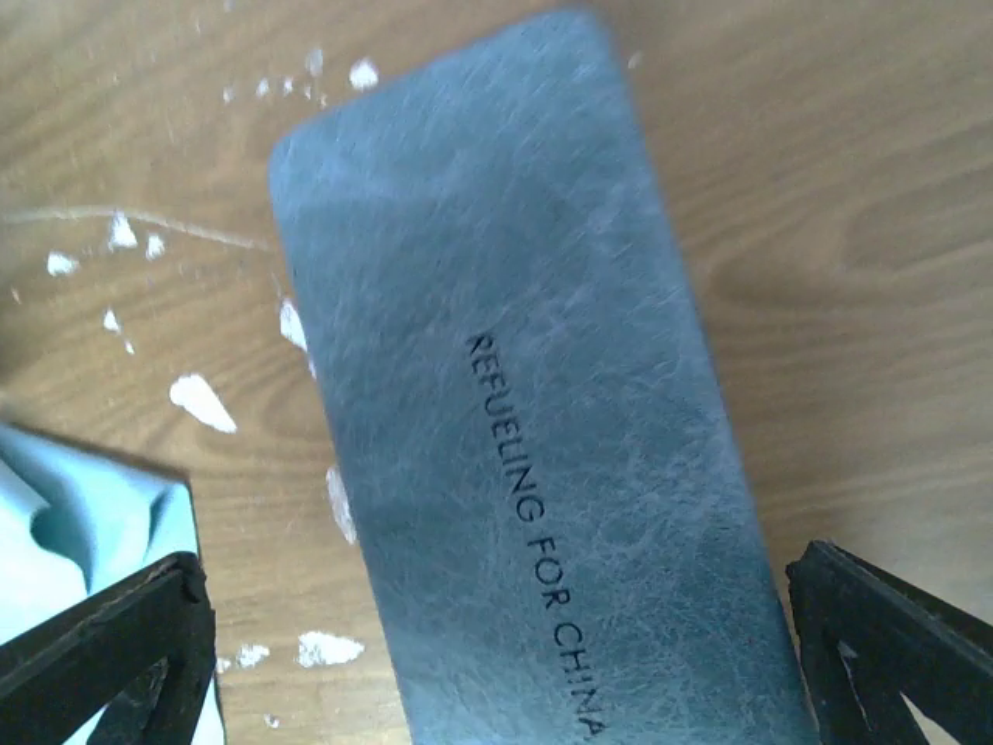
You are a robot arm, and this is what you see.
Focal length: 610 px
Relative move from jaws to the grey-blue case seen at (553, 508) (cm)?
0.8 centimetres right; 1.1 centimetres up; 0.4 centimetres forward

